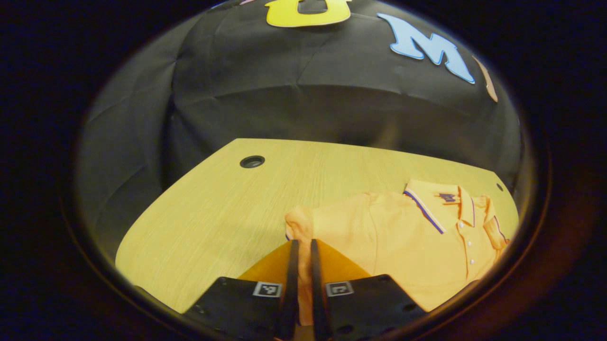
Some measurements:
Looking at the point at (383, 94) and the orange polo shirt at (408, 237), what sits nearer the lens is the orange polo shirt at (408, 237).
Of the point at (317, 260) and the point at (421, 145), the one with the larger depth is the point at (421, 145).
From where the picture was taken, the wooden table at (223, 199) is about 0.216 metres away.
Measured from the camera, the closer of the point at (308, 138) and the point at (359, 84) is the point at (359, 84).
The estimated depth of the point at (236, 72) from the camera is 0.373 metres.
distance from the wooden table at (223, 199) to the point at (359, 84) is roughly 0.465 metres
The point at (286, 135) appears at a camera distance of 0.491 metres.
